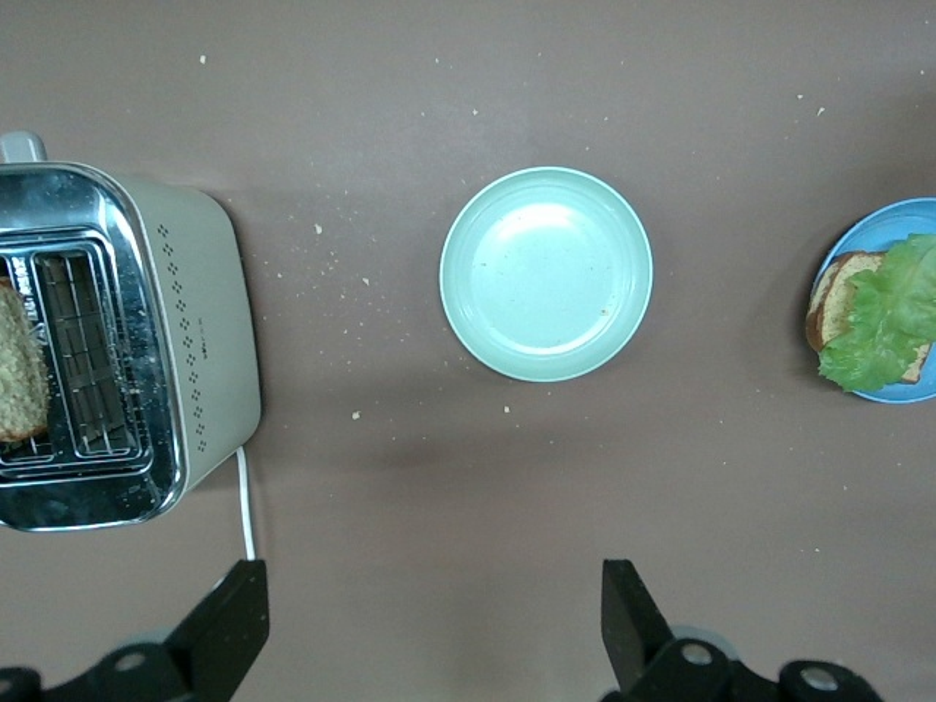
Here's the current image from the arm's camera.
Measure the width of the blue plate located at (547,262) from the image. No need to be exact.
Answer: 8in
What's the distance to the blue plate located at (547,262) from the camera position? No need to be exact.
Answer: 21in
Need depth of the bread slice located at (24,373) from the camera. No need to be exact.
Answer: 15in
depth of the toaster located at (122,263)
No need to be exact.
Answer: 14in
